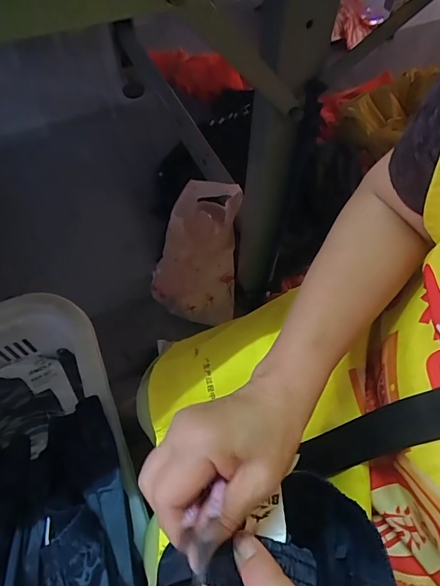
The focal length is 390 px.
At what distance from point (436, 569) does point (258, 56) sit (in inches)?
20.50

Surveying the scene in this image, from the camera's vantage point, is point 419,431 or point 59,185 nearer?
point 419,431

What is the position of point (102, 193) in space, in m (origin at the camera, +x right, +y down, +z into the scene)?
(-0.412, -0.349, 1.373)

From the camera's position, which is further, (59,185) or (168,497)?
(59,185)

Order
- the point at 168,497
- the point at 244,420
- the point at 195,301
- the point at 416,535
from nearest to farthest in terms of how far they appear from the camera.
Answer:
the point at 168,497 < the point at 244,420 < the point at 416,535 < the point at 195,301

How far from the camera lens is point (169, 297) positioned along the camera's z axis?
92.2cm

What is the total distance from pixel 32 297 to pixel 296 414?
0.454 m

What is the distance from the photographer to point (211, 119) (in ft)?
3.911

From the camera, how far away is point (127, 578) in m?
0.366

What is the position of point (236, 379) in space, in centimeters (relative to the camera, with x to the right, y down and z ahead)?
(1.7, 8.9, 40.0)

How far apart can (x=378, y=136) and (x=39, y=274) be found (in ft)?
4.607

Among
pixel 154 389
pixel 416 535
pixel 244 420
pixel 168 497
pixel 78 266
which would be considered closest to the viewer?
pixel 168 497

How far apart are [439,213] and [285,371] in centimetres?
14.7

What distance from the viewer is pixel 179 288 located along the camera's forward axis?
35.23 inches

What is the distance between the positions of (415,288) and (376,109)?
46.05 inches

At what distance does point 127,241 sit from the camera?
1.568 meters

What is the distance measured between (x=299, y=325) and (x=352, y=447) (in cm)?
12.4

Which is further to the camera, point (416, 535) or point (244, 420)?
point (416, 535)

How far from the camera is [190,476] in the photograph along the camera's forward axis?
20.9 centimetres

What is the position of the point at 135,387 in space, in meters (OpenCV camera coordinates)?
(-0.198, 0.222, 0.919)

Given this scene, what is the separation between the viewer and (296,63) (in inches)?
20.00

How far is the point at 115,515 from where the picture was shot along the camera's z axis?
1.316 feet

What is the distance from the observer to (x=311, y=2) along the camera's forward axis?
0.431 meters
